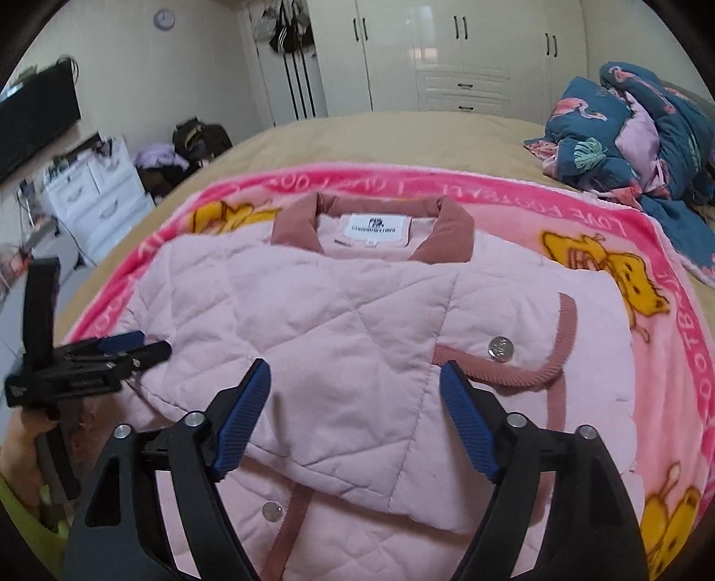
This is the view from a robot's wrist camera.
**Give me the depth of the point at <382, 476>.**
Around 11.5 cm.

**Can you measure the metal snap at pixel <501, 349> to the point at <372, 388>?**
Around 7.9 cm.

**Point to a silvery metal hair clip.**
I can't spot any silvery metal hair clip.

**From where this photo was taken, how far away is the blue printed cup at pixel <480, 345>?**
I can't see the blue printed cup here.

